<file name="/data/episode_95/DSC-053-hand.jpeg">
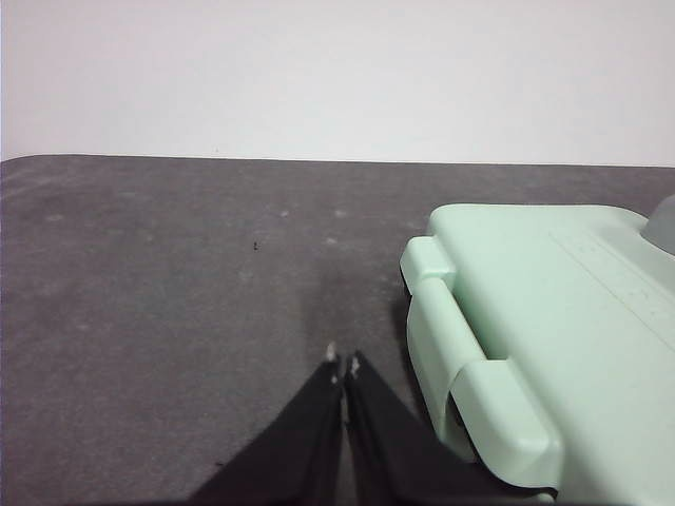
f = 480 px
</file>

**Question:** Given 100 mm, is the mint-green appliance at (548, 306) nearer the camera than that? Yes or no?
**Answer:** No.

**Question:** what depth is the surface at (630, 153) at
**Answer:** 779 mm.

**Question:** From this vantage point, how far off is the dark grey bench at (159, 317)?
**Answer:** 357 mm.

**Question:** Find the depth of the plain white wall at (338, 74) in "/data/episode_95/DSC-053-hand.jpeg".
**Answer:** 663 mm.

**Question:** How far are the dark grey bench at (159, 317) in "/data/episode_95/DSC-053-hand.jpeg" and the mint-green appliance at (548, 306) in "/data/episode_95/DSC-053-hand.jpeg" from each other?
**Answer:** 267 mm.

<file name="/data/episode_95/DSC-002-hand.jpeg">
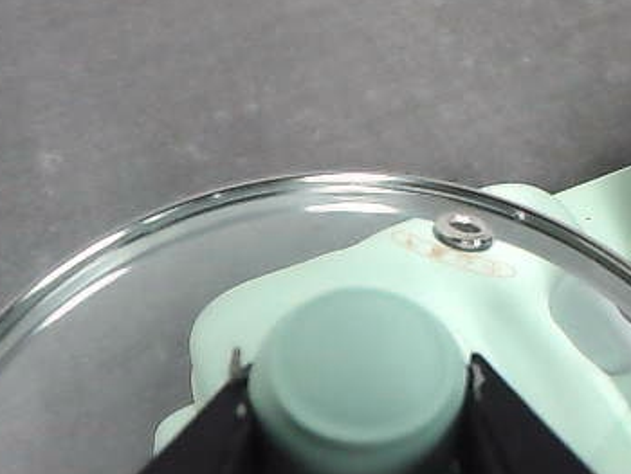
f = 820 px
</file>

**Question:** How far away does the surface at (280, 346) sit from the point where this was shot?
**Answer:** 113 mm.

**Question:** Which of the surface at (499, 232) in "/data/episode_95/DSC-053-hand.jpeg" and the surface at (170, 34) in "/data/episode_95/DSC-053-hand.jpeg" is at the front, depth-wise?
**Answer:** The surface at (499, 232) in "/data/episode_95/DSC-053-hand.jpeg".

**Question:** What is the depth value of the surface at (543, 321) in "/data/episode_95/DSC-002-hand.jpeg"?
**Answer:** 178 mm.

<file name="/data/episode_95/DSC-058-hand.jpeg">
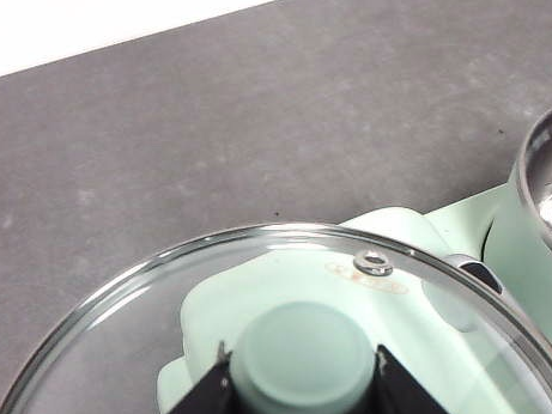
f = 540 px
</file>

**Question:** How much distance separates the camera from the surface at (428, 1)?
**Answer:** 630 mm.

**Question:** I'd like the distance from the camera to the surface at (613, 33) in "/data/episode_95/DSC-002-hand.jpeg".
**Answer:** 514 mm.

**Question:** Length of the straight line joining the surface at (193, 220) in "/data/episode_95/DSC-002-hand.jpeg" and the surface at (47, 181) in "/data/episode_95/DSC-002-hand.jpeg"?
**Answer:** 308 mm.

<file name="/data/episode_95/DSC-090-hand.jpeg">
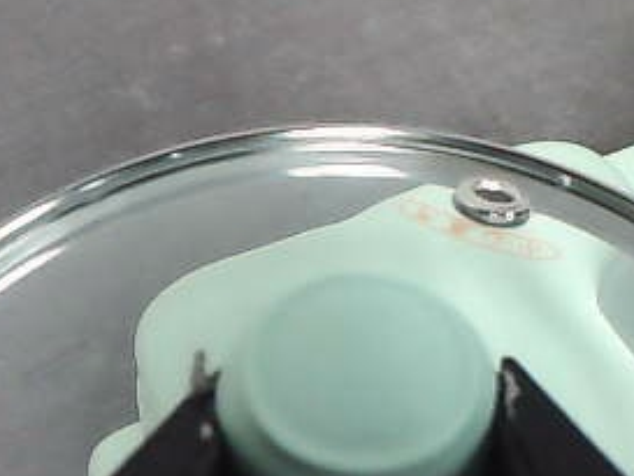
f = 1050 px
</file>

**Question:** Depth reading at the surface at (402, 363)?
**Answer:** 104 mm.

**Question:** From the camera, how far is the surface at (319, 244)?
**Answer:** 176 mm.

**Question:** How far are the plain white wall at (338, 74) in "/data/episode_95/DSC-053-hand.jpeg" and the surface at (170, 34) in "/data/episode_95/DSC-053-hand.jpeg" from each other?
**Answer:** 221 mm.

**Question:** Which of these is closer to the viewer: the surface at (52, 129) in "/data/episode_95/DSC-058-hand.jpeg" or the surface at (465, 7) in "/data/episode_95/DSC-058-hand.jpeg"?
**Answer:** The surface at (52, 129) in "/data/episode_95/DSC-058-hand.jpeg".

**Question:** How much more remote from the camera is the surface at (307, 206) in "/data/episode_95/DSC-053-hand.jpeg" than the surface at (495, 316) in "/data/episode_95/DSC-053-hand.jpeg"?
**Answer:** 318 mm.

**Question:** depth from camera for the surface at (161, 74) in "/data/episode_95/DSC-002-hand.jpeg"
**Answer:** 514 mm.

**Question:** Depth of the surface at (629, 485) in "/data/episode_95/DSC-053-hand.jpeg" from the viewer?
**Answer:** 156 mm.

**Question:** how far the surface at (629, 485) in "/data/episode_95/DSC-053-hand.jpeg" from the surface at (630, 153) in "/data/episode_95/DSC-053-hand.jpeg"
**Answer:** 763 mm.

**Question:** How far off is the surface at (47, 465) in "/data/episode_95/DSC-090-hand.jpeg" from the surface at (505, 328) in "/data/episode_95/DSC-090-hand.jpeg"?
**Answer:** 72 mm.

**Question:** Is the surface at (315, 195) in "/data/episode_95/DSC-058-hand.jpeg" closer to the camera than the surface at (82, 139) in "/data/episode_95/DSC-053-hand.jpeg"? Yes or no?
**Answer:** Yes.

